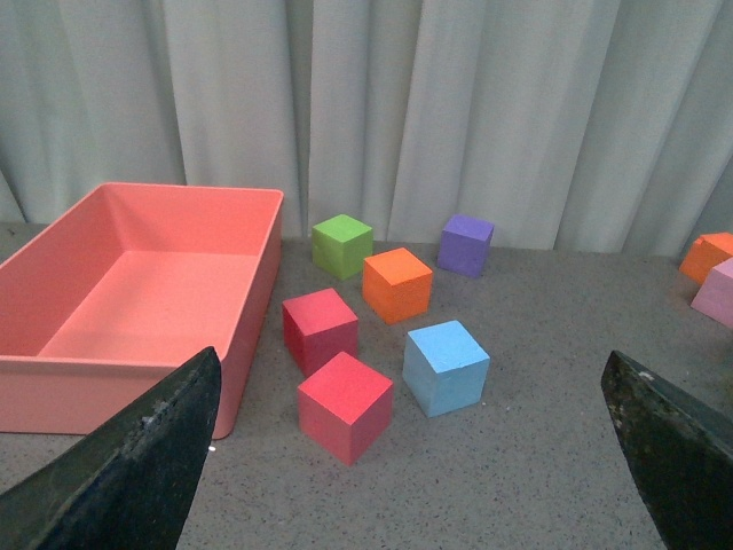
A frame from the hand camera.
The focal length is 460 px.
[request] What is the depth value of the surface at [671, 261]?
[reply] Approximately 72.5 centimeters.
[request] Say the depth of the surface at [536, 450].
[reply] Approximately 40.9 centimeters.
[request] Is it the case that the surface at [505, 99] is closer to the camera than the surface at [534, 356]? Yes or no?
[reply] No.
[request] I'd like the distance from the camera to the surface at [450, 461].
[reply] Approximately 39.5 centimeters.
[request] Please tell me the depth of the surface at [509, 311] as seen from the camera.
[reply] Approximately 58.6 centimeters.
[request] Quick check: how far is the surface at [671, 261] from the surface at [536, 450]?
[reply] Approximately 49.6 centimeters.
